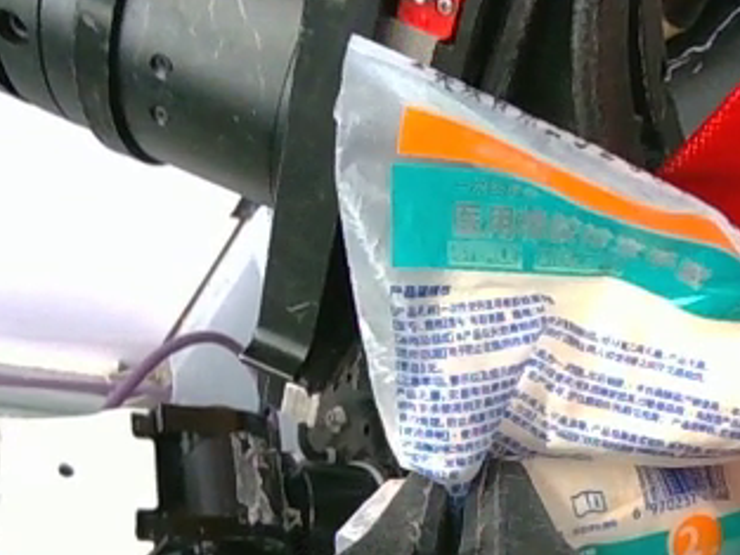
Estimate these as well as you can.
<question>I'd like to know which is nearer the camera: point (x=471, y=374) or point (x=13, y=204).
[A] point (x=13, y=204)
[B] point (x=471, y=374)</question>
<answer>B</answer>
<question>Which sits in front relative to the camera, point (x=147, y=220) or point (x=355, y=27)?
[A] point (x=355, y=27)
[B] point (x=147, y=220)</question>
<answer>A</answer>
<question>Which one is more distant from the lens: point (x=204, y=211) or point (x=615, y=423)?
[A] point (x=615, y=423)
[B] point (x=204, y=211)</question>
<answer>B</answer>
<question>Depth of point (x=436, y=114) from the viewer?
[A] 239 mm
[B] 110 mm
[C] 162 mm
[D] 352 mm</question>
<answer>B</answer>
<question>How far does point (x=355, y=27) sit from point (x=13, y=204)?
[A] 1241 mm
[B] 620 mm</question>
<answer>B</answer>
